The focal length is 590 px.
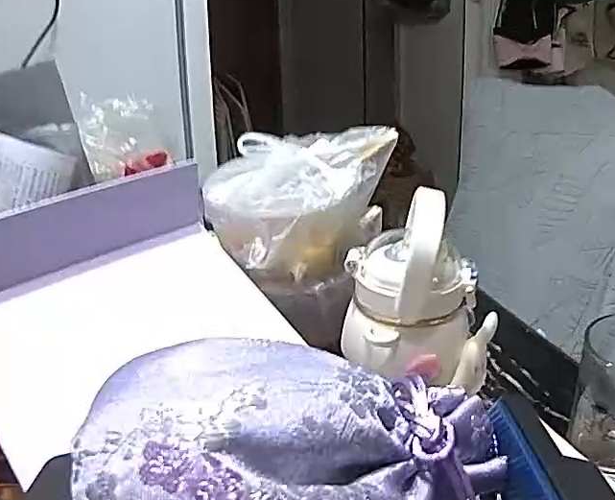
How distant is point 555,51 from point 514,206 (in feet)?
3.98

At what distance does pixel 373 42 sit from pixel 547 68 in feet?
4.33

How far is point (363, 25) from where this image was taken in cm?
302.4

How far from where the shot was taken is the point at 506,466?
0.322 feet

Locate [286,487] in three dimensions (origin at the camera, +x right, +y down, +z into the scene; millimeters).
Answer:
(-3, 32, 75)

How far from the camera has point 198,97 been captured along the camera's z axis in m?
1.00

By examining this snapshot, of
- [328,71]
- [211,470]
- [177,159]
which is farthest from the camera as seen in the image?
[328,71]

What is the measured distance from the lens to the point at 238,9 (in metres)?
3.61

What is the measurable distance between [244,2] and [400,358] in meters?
3.66

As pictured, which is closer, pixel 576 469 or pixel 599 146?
pixel 576 469

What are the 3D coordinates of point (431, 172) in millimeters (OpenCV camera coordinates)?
(524, -329, 2449)

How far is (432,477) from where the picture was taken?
0.298 feet

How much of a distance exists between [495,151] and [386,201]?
1541mm

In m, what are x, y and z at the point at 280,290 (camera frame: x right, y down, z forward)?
(-0.023, 0.035, 0.505)

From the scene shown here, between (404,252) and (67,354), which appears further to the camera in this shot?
(404,252)

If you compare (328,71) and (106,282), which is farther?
(328,71)

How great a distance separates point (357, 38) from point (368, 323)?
2.98 m

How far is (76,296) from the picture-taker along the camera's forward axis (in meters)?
0.40

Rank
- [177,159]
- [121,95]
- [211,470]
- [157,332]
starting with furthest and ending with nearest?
[177,159] → [121,95] → [157,332] → [211,470]

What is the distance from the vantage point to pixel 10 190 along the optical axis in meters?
0.47

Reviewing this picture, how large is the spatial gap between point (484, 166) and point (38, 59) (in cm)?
78.0

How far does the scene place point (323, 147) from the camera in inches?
20.71

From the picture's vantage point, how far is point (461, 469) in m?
0.09
